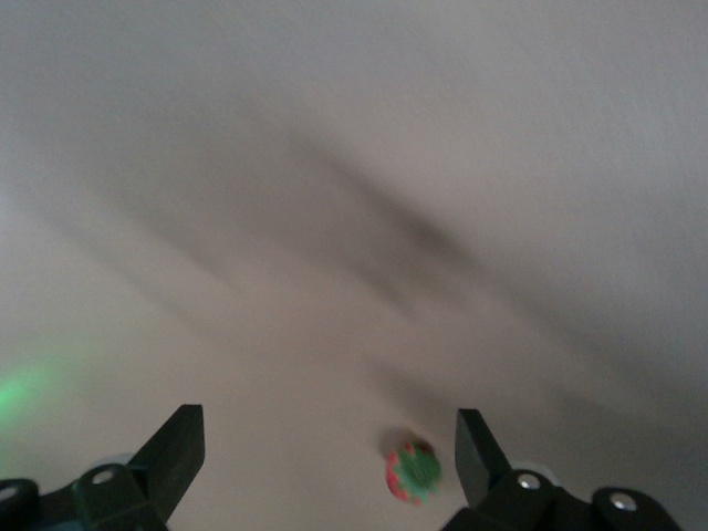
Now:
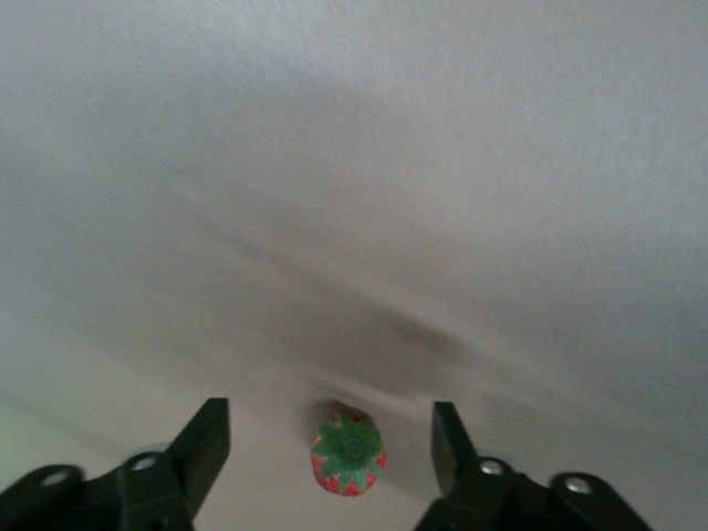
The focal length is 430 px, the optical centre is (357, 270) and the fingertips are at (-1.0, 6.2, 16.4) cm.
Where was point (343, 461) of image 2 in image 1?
[413, 483]
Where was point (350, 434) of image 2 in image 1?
[419, 461]
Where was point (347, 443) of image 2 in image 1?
[417, 468]
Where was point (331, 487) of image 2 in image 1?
[401, 496]
